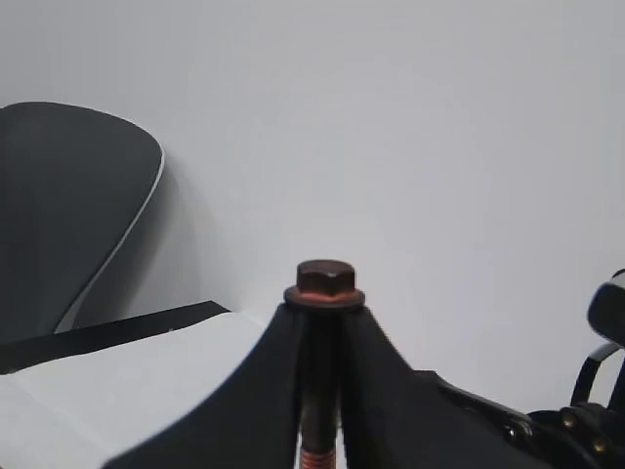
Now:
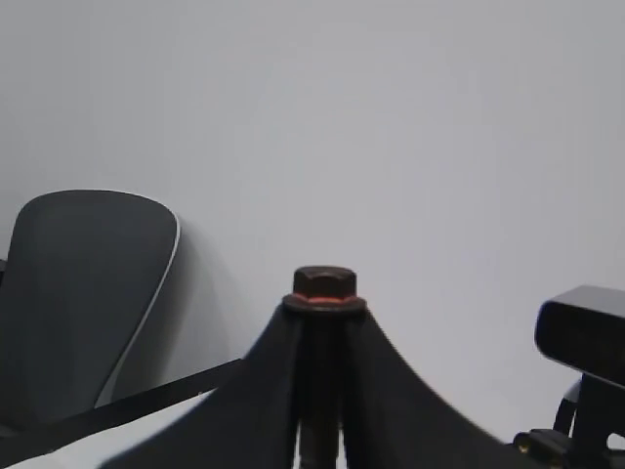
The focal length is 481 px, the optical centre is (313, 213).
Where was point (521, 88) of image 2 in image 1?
[550, 62]
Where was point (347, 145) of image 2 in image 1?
[355, 96]
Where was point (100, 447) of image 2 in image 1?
[63, 374]
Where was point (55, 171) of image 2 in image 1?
[33, 79]
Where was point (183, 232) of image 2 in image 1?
[166, 163]
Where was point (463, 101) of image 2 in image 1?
[486, 67]
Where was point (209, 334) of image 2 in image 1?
[183, 272]
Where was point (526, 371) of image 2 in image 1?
[501, 349]
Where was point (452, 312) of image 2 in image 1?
[437, 282]
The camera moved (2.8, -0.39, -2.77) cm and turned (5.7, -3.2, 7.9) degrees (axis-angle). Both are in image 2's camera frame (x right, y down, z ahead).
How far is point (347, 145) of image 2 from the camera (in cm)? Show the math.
In image 1: (355, 96)
Lens distortion: small
With the camera's turn undone = (355, 96) rotated by (-5.7, 3.2, -7.9) degrees = (368, 139)
Shift in x = 368 − 347 = 21 px
Pixels from centre = 368 − 313 = 55 px
Depth = (focal length × move right − pixels from centre × move ahead) ÷ shift = (481 × 2.8 − 55 × (-2.77)) ÷ 21 = (1346.8 − (-152.35)) ÷ 21 = 1499.15 ÷ 21 = 71.4 cm
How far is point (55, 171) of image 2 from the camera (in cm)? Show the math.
In image 1: (33, 79)
Lens distortion: small
With the camera's turn undone = (33, 79) rotated by (-5.7, 3.2, -7.9) degrees = (61, 168)
Shift in x = 61 − 55 = 6 px, too small to triangulate
Estimated depth ≈ 116.5 cm
